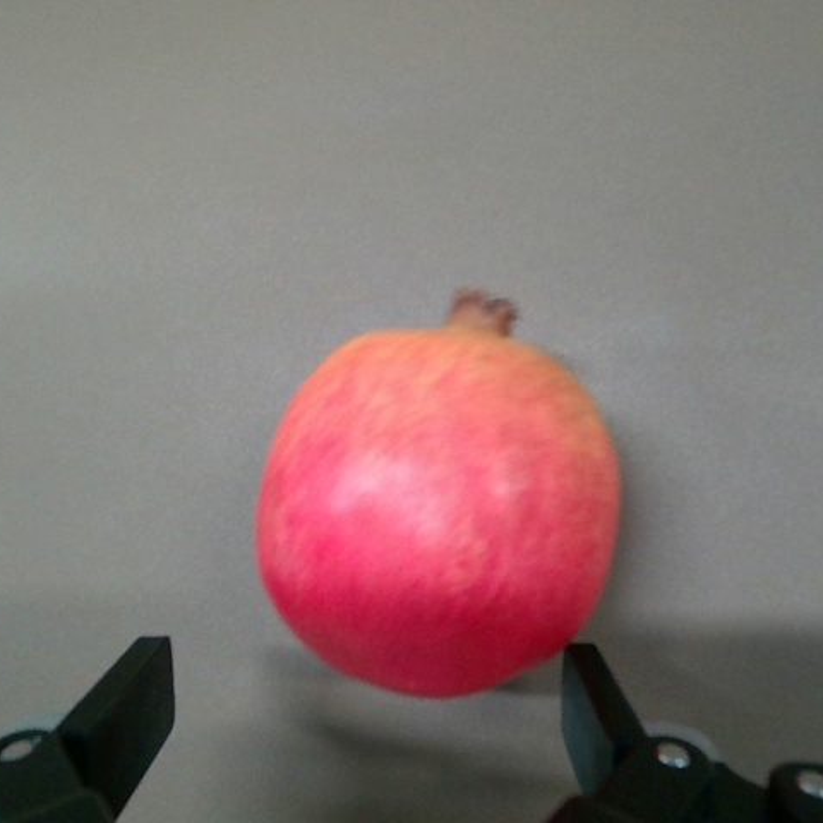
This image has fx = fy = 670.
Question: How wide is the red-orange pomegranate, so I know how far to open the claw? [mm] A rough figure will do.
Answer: 73

